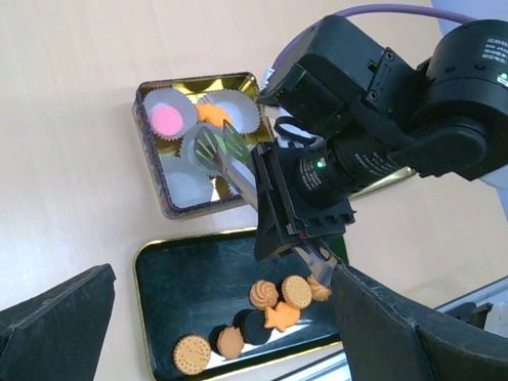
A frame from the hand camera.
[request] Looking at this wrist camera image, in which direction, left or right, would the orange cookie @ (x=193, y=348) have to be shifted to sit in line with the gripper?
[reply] right
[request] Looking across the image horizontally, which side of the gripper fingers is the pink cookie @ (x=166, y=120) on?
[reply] left
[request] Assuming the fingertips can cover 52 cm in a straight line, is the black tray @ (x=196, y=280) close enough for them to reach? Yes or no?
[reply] Yes.
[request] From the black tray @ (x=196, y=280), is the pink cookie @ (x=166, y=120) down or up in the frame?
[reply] up
